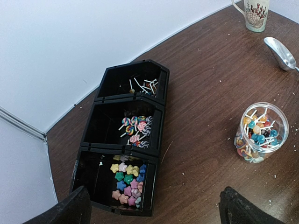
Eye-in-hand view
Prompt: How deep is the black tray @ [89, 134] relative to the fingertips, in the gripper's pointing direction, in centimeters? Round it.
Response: 24 cm ahead.

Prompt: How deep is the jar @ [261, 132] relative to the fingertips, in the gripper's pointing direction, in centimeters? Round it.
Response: 14 cm ahead.

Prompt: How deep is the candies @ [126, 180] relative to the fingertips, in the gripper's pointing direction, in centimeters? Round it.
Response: 17 cm ahead.

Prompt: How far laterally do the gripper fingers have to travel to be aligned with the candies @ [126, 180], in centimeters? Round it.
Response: Probably 6 cm to the left.

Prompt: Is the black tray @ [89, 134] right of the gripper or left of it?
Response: Looks like left.

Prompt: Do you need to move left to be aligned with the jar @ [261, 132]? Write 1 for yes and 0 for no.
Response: 0

